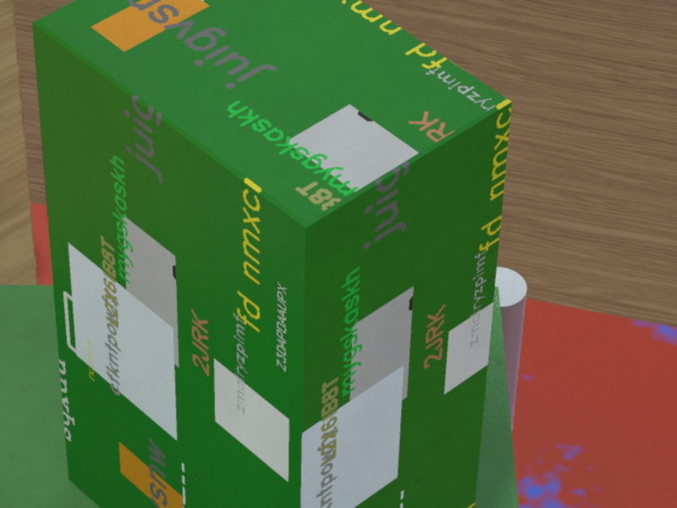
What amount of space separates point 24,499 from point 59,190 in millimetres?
117

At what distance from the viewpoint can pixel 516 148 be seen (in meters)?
2.269

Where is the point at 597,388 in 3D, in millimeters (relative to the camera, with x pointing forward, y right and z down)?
(1072, 113, 58)

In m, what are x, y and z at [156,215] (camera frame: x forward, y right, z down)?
(0.589, -0.044, -0.009)

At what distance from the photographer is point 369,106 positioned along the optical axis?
1.867 ft

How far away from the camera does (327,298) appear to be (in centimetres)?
56.1

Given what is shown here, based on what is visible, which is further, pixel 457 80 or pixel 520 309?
pixel 520 309

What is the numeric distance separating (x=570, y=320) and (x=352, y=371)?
526 millimetres

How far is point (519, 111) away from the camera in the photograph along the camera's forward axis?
230.8 cm

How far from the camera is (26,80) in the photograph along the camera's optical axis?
232.5 centimetres

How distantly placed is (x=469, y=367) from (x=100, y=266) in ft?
0.319

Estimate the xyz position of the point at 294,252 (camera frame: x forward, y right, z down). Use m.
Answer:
(0.548, -0.010, 0.000)

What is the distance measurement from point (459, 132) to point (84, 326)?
135 mm

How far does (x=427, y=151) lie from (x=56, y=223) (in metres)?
0.119

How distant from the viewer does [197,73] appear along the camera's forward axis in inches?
22.70

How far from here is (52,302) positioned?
0.757 m

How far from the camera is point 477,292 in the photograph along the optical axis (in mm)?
609

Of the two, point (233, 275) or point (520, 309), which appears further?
point (520, 309)

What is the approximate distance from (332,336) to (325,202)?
0.041 metres

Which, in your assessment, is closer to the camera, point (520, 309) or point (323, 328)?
point (323, 328)

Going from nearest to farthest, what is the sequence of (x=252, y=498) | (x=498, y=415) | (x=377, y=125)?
(x=377, y=125) → (x=252, y=498) → (x=498, y=415)

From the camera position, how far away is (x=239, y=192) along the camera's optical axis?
1.818 ft

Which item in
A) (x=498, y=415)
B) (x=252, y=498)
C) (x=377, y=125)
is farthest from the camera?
(x=498, y=415)
